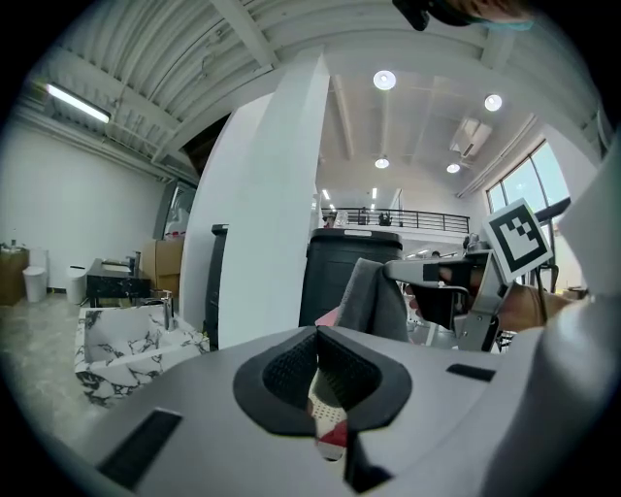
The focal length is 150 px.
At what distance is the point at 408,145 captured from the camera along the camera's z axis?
387.7cm

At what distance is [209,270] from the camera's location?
1.044 m

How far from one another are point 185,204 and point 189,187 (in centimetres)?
24.2

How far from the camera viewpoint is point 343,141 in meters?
4.629

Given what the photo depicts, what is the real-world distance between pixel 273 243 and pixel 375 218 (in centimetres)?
591.1

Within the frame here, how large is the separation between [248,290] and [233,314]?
10.7 centimetres

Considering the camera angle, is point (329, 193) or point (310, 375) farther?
point (329, 193)

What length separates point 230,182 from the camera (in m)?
1.166

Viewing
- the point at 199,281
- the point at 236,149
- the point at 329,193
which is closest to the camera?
the point at 199,281

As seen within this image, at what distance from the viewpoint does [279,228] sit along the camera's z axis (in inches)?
17.28

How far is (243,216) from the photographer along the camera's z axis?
18.12 inches

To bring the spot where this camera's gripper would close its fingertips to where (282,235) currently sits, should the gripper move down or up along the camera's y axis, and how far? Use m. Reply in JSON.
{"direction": "up", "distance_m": 0.104}

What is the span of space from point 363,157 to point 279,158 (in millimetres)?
6049

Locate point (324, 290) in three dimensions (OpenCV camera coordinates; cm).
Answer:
(6.0, 20.4, 74.1)

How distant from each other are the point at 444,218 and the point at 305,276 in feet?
20.914

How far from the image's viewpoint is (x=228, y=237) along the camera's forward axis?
46.5 cm

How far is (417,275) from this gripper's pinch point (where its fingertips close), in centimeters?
12.0

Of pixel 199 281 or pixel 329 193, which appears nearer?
pixel 199 281

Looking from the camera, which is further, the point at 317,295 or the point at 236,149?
the point at 236,149

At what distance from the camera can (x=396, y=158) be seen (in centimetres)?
456.9

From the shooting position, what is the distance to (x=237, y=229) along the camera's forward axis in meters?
0.460

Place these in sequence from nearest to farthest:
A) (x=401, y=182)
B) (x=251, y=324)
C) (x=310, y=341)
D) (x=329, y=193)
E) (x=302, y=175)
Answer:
(x=310, y=341), (x=251, y=324), (x=302, y=175), (x=401, y=182), (x=329, y=193)

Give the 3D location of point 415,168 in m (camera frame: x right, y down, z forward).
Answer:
(3.934, -3.182, 4.486)

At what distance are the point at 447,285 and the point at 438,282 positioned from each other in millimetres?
14

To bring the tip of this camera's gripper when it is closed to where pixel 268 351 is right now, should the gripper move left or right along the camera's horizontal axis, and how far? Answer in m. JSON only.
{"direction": "left", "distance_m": 0.032}

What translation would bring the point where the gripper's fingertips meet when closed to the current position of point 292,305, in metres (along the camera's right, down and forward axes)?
(-0.087, 0.156, 0.436)

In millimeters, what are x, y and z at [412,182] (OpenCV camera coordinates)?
(3896, -2711, 4752)
